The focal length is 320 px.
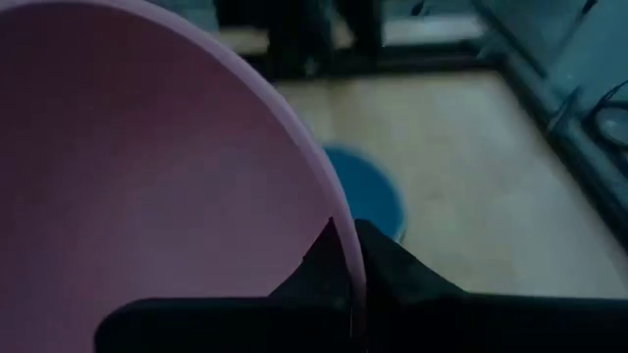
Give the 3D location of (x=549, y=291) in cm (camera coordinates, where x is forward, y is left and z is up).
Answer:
(32.5, -24.1, -11.8)

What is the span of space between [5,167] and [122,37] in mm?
75

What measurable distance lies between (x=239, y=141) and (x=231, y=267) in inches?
2.12

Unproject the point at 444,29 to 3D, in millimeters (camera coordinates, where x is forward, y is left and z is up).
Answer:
(634, -257, 297)

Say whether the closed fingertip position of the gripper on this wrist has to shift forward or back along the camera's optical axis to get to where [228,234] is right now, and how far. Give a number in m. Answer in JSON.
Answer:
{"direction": "forward", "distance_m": 0.023}

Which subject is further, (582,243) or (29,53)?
(582,243)

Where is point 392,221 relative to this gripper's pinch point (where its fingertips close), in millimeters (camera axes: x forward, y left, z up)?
(187, -60, -22)

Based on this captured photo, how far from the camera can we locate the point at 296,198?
11.4 centimetres

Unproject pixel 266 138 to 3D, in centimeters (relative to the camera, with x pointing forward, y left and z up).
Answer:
(11.1, 1.7, 1.4)

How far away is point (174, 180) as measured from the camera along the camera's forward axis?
0.132 metres

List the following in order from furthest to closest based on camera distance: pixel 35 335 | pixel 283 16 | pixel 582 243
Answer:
1. pixel 283 16
2. pixel 582 243
3. pixel 35 335

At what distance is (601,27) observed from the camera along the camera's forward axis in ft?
7.536

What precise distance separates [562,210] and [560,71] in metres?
2.172

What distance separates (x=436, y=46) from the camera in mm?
587

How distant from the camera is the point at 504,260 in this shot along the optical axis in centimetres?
34.6

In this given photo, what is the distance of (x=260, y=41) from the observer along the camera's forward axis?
616mm

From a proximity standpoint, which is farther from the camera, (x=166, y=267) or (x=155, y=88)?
(x=166, y=267)

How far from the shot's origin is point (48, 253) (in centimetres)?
13.7

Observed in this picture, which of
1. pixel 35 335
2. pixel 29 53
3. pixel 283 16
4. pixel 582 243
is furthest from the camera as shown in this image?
pixel 283 16

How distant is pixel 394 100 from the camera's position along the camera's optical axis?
1.671ft

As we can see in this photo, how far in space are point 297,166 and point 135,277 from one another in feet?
0.310

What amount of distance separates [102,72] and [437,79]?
0.529 m

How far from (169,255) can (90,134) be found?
0.194 feet

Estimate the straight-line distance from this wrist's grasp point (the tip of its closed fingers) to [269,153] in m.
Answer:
0.038

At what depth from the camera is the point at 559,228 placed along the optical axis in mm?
368

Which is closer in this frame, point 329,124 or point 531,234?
point 531,234

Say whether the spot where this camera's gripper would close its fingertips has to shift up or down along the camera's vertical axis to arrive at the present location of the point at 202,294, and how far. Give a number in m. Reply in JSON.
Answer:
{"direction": "down", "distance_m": 0.032}
